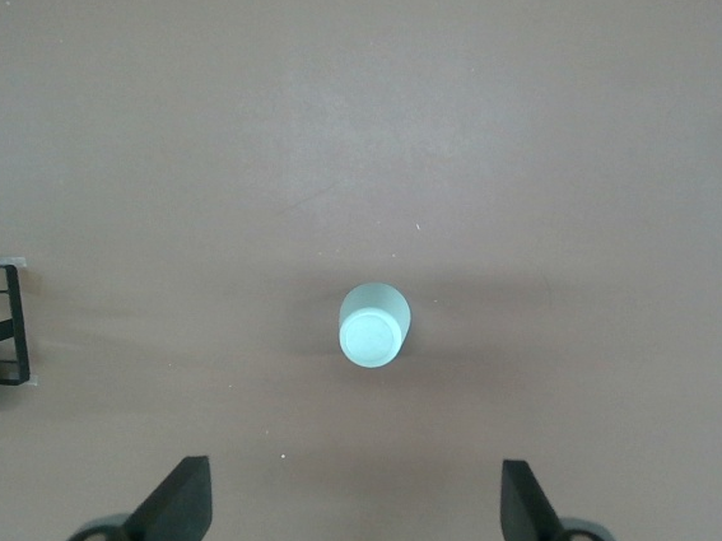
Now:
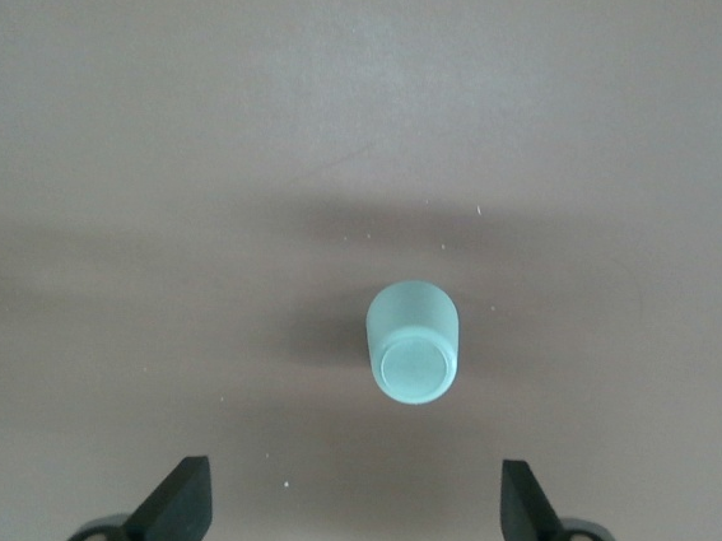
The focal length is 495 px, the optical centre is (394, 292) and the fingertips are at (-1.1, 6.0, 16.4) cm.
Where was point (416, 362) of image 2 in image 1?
[371, 334]
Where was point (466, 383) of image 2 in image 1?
[421, 361]
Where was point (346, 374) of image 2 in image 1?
[327, 360]
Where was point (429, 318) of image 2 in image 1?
[380, 303]
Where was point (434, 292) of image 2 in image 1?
[388, 288]
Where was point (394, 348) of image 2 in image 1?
[354, 324]
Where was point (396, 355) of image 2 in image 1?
[356, 330]
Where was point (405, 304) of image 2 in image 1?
[364, 295]
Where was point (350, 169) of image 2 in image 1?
[321, 202]
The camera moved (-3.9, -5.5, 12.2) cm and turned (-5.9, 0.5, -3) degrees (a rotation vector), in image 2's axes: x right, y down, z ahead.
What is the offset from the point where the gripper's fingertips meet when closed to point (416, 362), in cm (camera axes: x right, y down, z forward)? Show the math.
Match in image 1: (371, 334)
Lens distortion: small
Without the rotation = (371, 334) rotated by (5.9, -0.5, 3) degrees = (366, 282)
Disparity in y = 282 - 362 = -80 px
Pixels from centre = 282 - 292 = -10 px
Depth = (focal length * move down - pixels from centre * move ahead) / disparity = (495 * (-5.5) - (-10) * 12.2) / (-80) = (-2722.5 - (-122)) / (-80) = -2600.5 / (-80) = 32.5 cm
Right of the camera = (x - centre x) * depth / focal length = (416 - 394) * 32.5 / 495 = 1.4 cm
Down from the camera = (y - centre y) * depth / focal length = (362 - 292) * 32.5 / 495 = 4.6 cm
From the fingertips = (right, down, depth) - fingertips = (1.4, 4.6, 32.5) - (-1.1, 6.0, 16.4) = (2.5, -1.4, 16.1) cm
Would the fingertips close on that exact spot? no
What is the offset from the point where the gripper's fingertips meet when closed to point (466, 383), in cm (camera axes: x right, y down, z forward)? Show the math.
Match in image 1: (421, 361)
Lens distortion: small
Without the rotation = (421, 361) rotated by (5.9, -0.5, 3) degrees = (414, 311)
Disparity in y = 311 - 383 = -72 px
Pixels from centre = 311 - 292 = 19 px
Depth = (focal length * move down - pixels from centre * move ahead) / disparity = (495 * (-5.5) - 19 * 12.2) / (-72) = (-2722.5 - 231.8) / (-72) = -2954.3 / (-72) = 41.0 cm
Right of the camera = (x - centre x) * depth / focal length = (466 - 394) * 41.0 / 495 = 6.0 cm
Down from the camera = (y - centre y) * depth / focal length = (383 - 292) * 41.0 / 495 = 7.5 cm
From the fingertips = (right, down, depth) - fingertips = (6.0, 7.5, 41.0) - (-1.1, 6.0, 16.4) = (7.1, 1.5, 24.6) cm
Would the fingertips close on that exact spot? no
